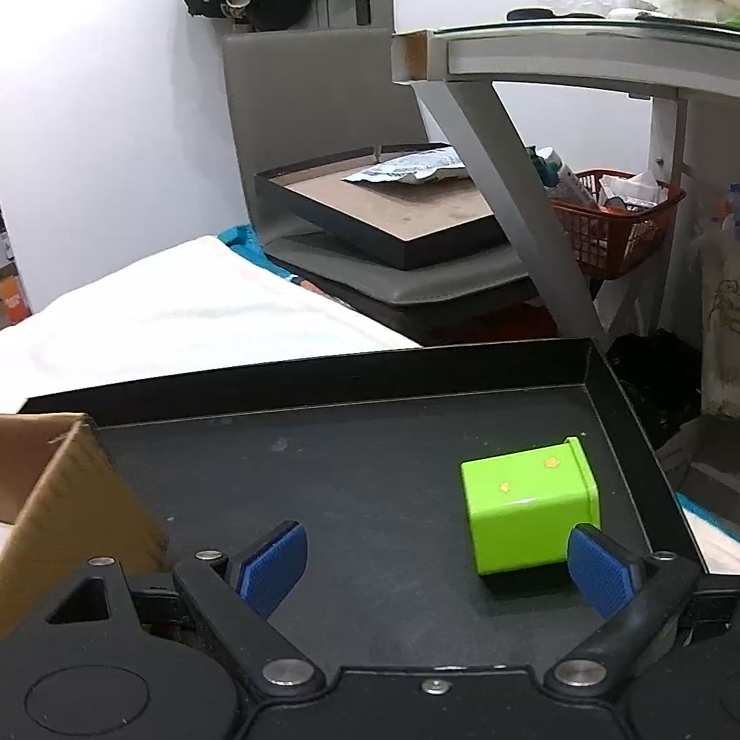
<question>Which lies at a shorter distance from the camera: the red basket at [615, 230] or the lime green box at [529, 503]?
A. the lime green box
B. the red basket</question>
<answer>A.</answer>
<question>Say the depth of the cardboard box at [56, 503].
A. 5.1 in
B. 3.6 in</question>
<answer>A.</answer>
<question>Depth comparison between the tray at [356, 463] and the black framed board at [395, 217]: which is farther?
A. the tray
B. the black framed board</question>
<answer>B.</answer>
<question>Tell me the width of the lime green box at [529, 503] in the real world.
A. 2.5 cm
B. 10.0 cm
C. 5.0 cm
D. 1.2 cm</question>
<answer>C.</answer>
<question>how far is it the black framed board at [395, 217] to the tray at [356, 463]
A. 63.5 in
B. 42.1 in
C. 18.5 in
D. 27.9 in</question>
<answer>C.</answer>
